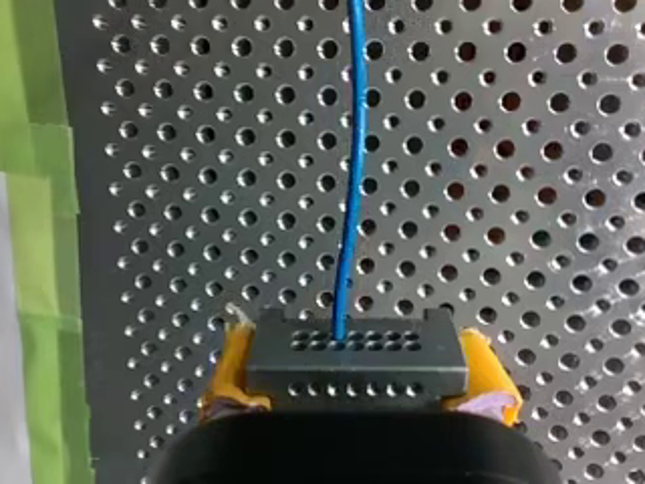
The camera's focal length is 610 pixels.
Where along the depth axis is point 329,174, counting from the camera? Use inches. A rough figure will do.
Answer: 11 in
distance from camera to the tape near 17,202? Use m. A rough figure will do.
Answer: 0.33 m
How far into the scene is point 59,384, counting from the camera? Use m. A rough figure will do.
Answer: 0.36 m
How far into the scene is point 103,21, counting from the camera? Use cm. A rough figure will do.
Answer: 29 cm
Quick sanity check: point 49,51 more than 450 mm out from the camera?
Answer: no
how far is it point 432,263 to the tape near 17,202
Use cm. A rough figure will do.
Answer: 22 cm
